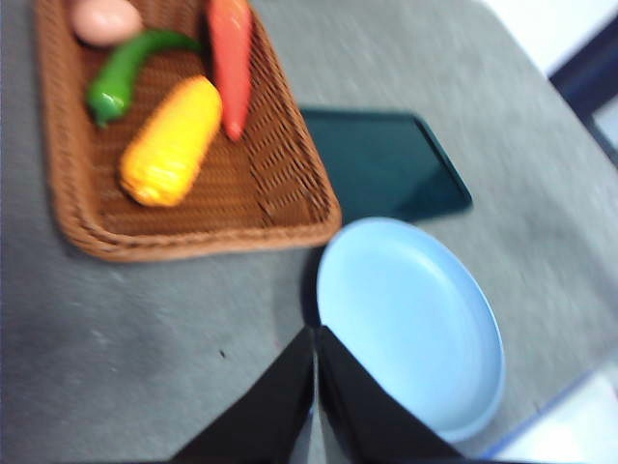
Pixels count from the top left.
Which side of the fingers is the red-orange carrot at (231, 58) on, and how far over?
8.0 cm left, more or less.
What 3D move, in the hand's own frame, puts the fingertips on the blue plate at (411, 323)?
It's 8.9 cm right, 15.4 cm down and 25.2 cm forward.
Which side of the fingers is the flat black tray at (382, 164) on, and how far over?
7.8 cm right, more or less.
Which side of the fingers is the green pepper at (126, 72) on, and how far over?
15.3 cm left, more or less.
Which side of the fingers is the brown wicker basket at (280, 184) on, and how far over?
3.2 cm left, more or less.
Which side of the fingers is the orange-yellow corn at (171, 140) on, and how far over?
10.5 cm left, more or less.
